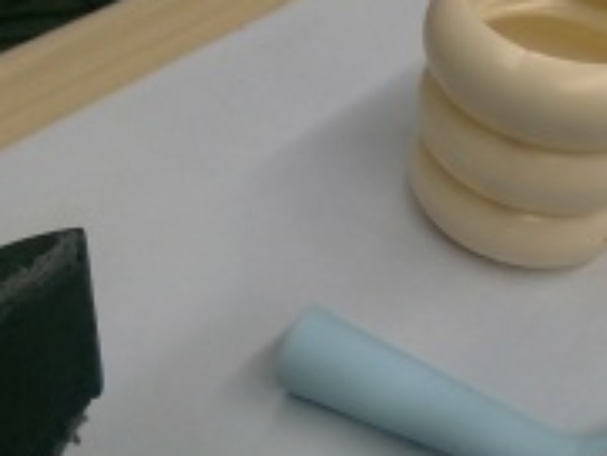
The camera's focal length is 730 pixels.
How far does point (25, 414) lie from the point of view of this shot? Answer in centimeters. Approx. 7.5 centimeters
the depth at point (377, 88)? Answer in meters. Approx. 0.375 meters
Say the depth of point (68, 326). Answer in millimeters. Approx. 83 millimeters
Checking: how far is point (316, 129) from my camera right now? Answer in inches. Approx. 14.0 inches
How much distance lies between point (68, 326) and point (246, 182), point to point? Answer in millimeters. Approx. 251 millimeters
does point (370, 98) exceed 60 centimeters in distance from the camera Nope
